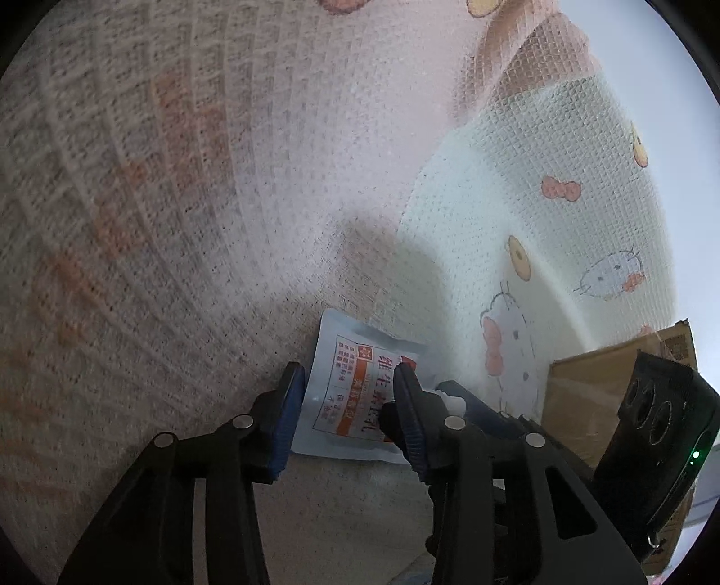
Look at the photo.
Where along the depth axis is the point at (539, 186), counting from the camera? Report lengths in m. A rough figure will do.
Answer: about 0.28 metres
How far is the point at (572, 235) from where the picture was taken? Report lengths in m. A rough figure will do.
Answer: about 0.30 metres
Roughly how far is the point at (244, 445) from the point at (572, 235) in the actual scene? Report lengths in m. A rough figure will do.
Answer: about 0.44 metres
